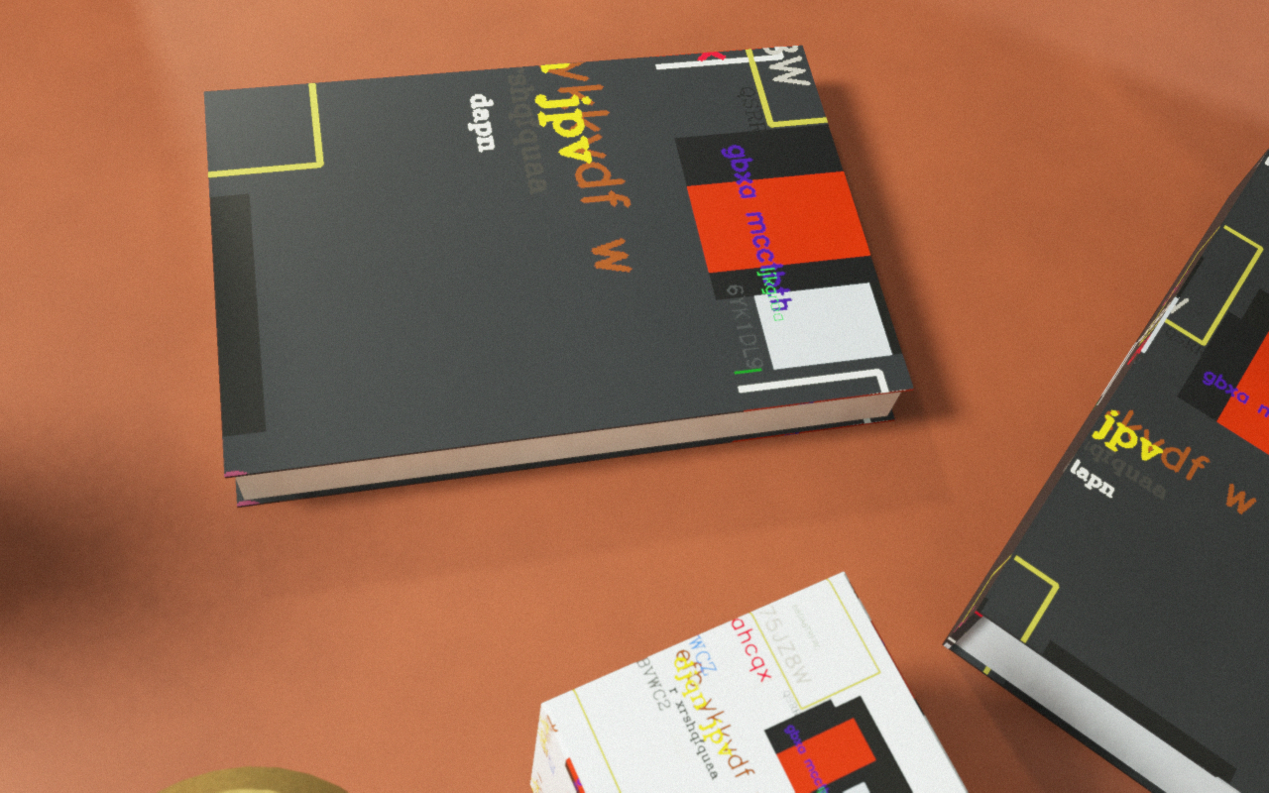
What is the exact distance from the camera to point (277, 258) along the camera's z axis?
1.171 feet

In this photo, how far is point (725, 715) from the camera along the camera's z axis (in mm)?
252

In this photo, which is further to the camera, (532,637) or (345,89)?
(345,89)

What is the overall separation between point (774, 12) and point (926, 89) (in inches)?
2.28

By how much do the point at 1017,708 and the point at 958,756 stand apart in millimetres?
22

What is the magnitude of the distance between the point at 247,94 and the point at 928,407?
0.716ft

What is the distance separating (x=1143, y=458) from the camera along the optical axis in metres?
0.344

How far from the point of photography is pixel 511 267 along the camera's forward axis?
0.363 m

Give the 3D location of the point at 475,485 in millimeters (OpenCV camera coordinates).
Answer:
(-43, 24, 353)

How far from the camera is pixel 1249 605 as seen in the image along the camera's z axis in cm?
32.7

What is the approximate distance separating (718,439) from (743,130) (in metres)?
0.097

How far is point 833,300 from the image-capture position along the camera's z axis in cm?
36.8

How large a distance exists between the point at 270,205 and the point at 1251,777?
290 millimetres

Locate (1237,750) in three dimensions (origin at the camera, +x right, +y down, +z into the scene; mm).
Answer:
(143, 84, 309)

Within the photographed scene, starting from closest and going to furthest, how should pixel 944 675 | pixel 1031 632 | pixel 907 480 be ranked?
pixel 1031 632 → pixel 944 675 → pixel 907 480

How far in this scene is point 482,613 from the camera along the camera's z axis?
0.336 meters

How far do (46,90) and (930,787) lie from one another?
32.7 cm

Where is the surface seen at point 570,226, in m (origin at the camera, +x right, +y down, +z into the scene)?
(-0.018, -0.048, 0.371)

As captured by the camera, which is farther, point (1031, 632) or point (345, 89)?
point (345, 89)

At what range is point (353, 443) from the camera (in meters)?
0.333

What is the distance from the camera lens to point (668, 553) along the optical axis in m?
0.349

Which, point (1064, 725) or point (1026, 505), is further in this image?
point (1026, 505)

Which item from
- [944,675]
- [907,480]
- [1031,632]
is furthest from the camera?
[907,480]
